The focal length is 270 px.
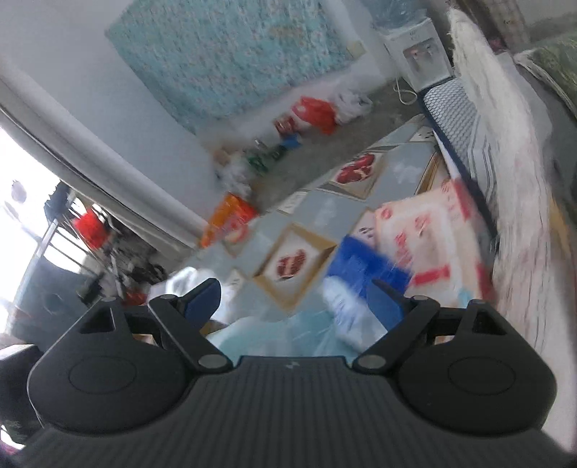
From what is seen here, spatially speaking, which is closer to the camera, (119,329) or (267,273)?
(119,329)

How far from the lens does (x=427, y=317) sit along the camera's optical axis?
7.2 cm

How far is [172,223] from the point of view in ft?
5.630

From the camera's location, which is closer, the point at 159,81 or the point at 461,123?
the point at 461,123

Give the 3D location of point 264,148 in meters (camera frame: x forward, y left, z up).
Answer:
(1.823, 0.183, 0.493)

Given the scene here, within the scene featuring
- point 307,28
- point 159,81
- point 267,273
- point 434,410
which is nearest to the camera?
point 434,410

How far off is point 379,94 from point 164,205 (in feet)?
4.982

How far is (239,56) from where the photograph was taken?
1.382 meters

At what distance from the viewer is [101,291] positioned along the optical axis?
1.778 m

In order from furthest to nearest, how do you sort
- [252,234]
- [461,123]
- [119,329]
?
1. [252,234]
2. [461,123]
3. [119,329]

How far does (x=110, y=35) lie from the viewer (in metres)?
1.211

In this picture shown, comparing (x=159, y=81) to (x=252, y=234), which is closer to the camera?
(x=252, y=234)

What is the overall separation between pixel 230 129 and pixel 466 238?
1.802 meters

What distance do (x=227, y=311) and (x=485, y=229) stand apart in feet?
1.441

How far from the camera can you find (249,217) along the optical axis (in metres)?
1.567

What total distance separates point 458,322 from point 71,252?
118.49 inches

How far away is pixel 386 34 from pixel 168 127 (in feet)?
4.929

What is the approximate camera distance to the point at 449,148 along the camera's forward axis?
1.004 feet

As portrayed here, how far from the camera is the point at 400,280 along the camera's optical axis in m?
0.229

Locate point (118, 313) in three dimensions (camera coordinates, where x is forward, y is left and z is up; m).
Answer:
(0.068, 0.054, -0.030)

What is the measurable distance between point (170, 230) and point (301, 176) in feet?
3.118

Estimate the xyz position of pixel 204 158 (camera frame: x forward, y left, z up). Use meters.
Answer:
(1.875, 0.636, 0.451)

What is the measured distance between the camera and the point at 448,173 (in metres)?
0.332
